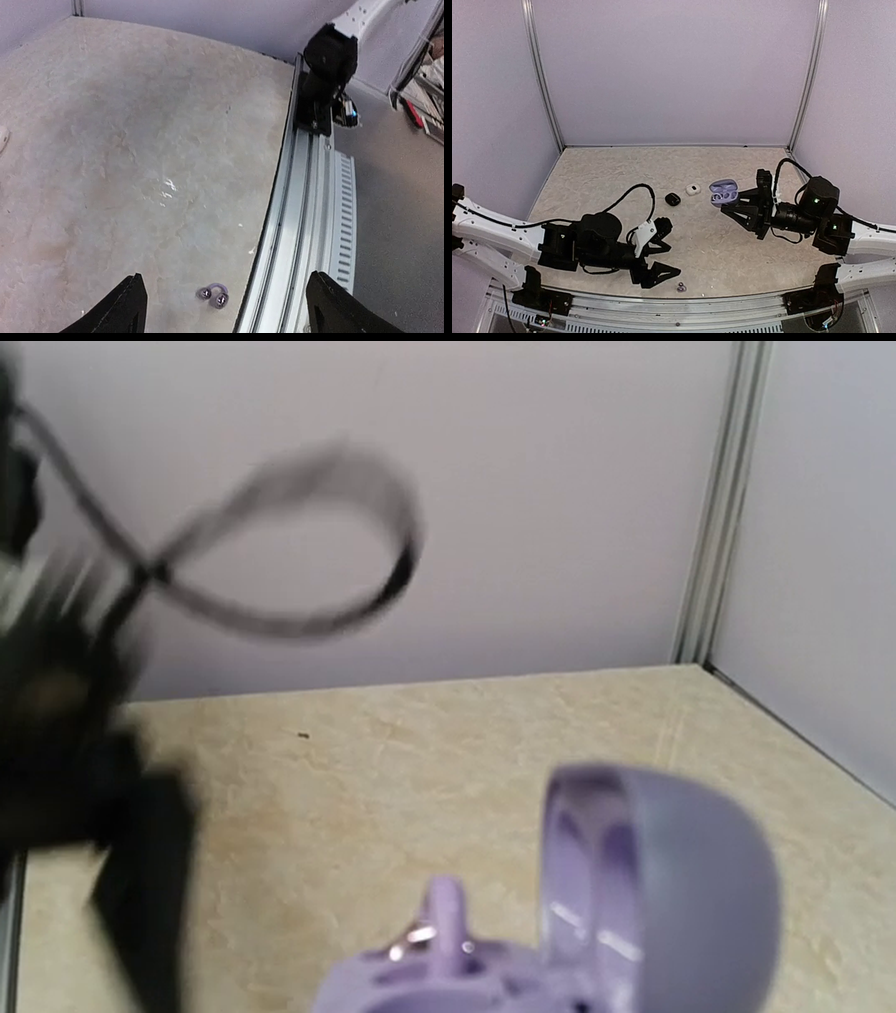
### Can you tell how far the spot at pixel x=306, y=463 is from the camera in mm? Leave out the unit.
762

### Range to the spot at pixel x=858, y=349 in mm? Leave out the unit.
749

### The spot at pixel x=574, y=652 and the spot at pixel x=412, y=829: distance in mm? Leave out the unit.
418

### Depth estimate for the spot at pixel x=46, y=671, please. (Unit: mm) Leave out the unit.
171

### I need to know: is the spot at pixel x=373, y=475 over 500 mm from the camera? True or false?
true

### The spot at pixel x=574, y=652 — depth in mm? Leave out the unit.
970

### Which one is less deep in the scene, the spot at pixel x=425, y=748 or the spot at pixel x=412, y=829?
spot at pixel x=412, y=829

